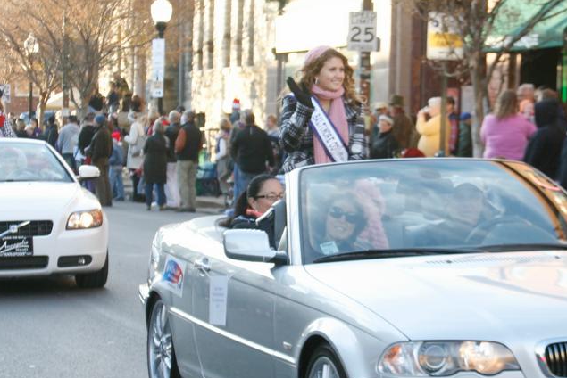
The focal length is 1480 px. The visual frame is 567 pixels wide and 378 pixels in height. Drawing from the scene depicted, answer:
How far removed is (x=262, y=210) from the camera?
321 inches

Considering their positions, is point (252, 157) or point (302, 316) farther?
point (252, 157)

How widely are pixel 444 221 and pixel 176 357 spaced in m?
1.94

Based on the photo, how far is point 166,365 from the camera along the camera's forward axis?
26.7ft

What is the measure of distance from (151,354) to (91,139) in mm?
22004

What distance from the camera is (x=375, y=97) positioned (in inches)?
1333

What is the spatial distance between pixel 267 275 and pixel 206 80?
4291 cm

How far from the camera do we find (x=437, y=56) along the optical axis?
25419mm

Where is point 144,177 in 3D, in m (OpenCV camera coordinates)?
(-2.66, -0.21, 28.39)

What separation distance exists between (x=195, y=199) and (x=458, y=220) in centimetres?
2131

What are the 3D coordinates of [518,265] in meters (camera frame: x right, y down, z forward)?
(0.99, 0.32, 6.20)

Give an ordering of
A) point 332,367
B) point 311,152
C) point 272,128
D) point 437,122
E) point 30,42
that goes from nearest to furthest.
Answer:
1. point 332,367
2. point 311,152
3. point 437,122
4. point 272,128
5. point 30,42

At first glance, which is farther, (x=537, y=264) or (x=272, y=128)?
(x=272, y=128)

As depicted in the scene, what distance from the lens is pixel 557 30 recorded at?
23.1 metres

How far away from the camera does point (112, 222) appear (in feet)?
78.2

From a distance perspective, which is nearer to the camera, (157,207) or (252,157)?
(252,157)

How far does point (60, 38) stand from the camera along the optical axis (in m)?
46.7

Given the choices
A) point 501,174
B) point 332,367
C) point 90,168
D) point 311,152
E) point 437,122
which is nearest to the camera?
point 332,367

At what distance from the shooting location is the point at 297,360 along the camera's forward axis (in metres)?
6.09

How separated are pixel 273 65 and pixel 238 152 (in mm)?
17289

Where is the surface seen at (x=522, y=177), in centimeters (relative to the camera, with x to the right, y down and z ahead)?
(115, -5, 711)

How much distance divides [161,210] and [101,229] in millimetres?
14276

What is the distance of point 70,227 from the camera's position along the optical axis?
13.5 meters
